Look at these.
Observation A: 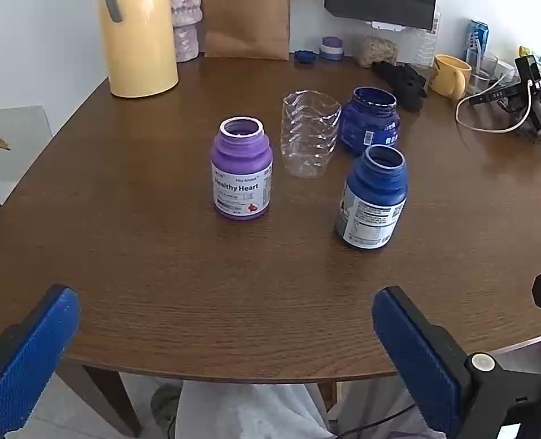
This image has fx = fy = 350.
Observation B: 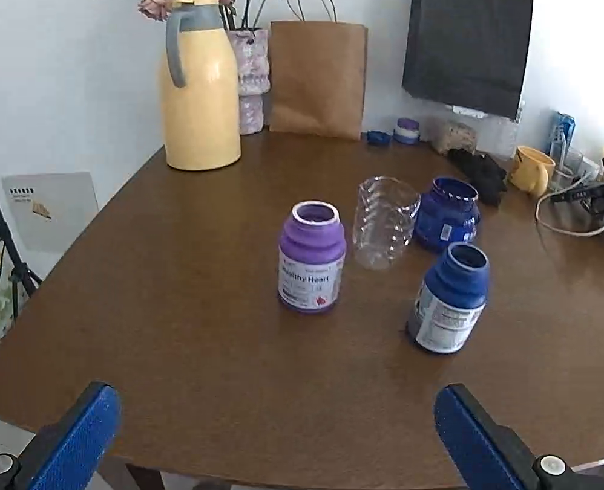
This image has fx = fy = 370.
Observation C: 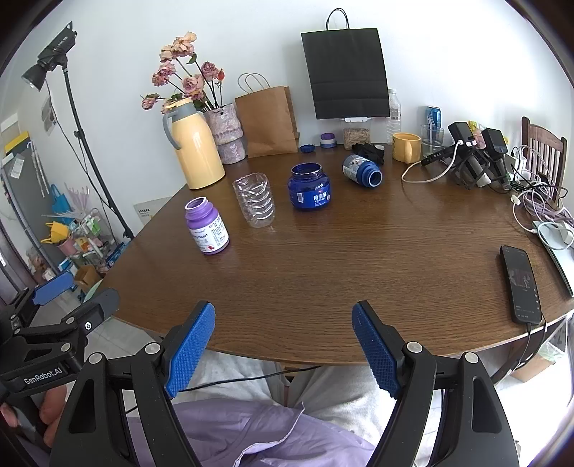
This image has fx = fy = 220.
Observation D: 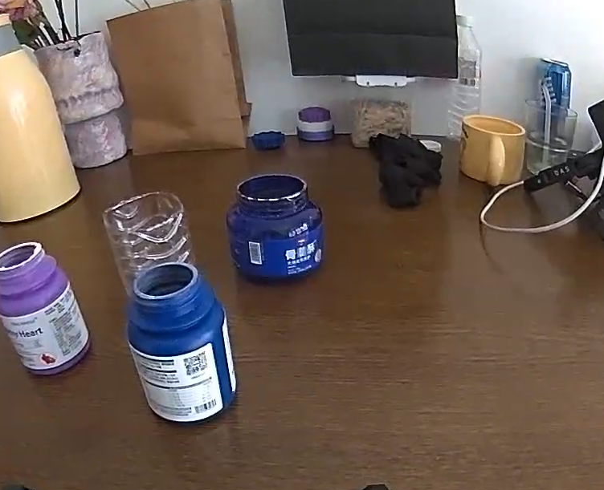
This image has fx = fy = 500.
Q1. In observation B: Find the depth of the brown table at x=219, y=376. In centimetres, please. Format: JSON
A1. {"value_cm": 30.1}

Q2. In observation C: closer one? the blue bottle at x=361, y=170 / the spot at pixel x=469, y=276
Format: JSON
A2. {"value": "spot at pixel x=469, y=276"}

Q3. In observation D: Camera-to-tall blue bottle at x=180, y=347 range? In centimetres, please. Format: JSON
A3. {"value_cm": 27.6}

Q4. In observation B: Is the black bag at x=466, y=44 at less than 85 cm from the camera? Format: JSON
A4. {"value": true}

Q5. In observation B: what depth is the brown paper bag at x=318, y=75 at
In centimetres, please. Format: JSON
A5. {"value_cm": 75.7}

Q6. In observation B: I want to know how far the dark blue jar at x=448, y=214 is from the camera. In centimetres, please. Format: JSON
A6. {"value_cm": 44.1}

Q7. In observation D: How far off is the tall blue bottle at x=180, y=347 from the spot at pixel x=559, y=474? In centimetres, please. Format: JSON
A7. {"value_cm": 25.6}

